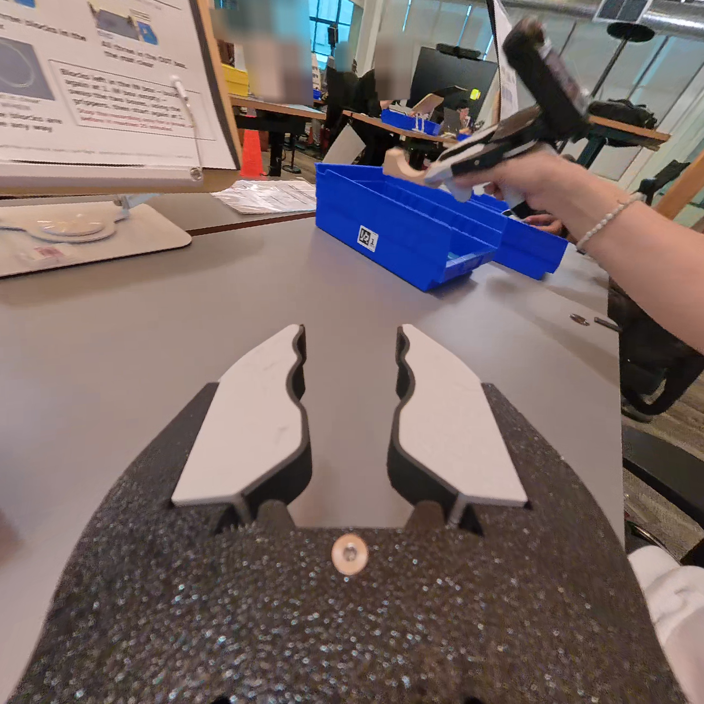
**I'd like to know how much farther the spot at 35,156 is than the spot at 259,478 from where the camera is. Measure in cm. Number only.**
17.4

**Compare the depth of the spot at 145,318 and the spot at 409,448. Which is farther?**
spot at 145,318

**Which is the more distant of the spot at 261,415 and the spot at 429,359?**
spot at 429,359

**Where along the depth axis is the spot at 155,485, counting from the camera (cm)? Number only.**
6.3

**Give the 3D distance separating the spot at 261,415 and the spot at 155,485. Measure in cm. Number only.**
2.7

